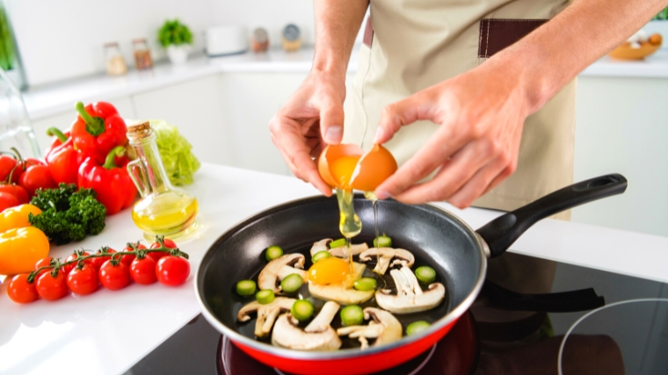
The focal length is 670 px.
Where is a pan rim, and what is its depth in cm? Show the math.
Location: (350, 351)
Edge pixels: (199, 306), (479, 291)
Span in the image = sqrt((479 - 199)^2 + (306 - 291)^2) = 280 px
Real span: about 22.7 cm
Depth = focal length * real span / span in the image = 670 * 22.7 / 280 = 54.3 cm
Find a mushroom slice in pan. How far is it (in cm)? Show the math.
Location: (309, 333)
Edge pixels: (272, 337), (333, 328)
Span in the image = sqrt((333 - 272)^2 + (337 - 328)^2) = 62 px
Real span: about 5.7 cm
Depth = focal length * real span / span in the image = 670 * 5.7 / 62 = 61.6 cm
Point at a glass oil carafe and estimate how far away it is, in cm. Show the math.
Location: (157, 191)
Edge pixels: (134, 126), (175, 239)
Span in the image = sqrt((175 - 134)^2 + (239 - 126)^2) = 120 px
Real span: about 14.8 cm
Depth = focal length * real span / span in the image = 670 * 14.8 / 120 = 82.6 cm
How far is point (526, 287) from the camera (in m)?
0.685
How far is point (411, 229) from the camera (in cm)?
77.0
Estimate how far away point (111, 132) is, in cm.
91.7
